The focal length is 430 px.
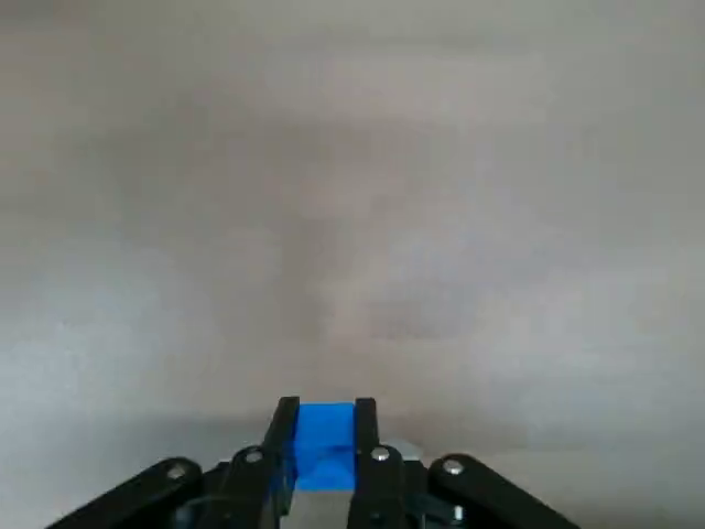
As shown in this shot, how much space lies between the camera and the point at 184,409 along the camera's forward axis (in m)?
0.200

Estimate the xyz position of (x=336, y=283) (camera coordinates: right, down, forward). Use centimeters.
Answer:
(-0.8, 0.8, 18.5)

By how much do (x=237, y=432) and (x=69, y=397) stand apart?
3.12 inches

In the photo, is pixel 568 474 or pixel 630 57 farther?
pixel 568 474

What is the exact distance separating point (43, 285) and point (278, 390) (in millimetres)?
112

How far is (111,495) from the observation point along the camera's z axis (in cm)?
9.5

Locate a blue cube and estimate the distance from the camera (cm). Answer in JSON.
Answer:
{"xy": [322, 442], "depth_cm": 12.7}

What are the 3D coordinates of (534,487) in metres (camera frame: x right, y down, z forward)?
(0.092, 0.113, 0.215)

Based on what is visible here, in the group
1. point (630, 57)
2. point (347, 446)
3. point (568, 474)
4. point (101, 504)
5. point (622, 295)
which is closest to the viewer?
point (101, 504)

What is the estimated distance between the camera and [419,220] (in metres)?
0.179

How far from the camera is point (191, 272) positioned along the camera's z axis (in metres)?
0.183

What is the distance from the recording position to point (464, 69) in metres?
0.163

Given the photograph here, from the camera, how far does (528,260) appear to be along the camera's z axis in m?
0.184

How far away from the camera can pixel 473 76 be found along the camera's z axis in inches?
6.45

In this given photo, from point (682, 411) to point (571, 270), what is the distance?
0.096m

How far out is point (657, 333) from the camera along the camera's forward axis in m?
0.194

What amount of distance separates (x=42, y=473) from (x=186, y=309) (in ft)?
0.382

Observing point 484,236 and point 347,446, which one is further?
point 484,236
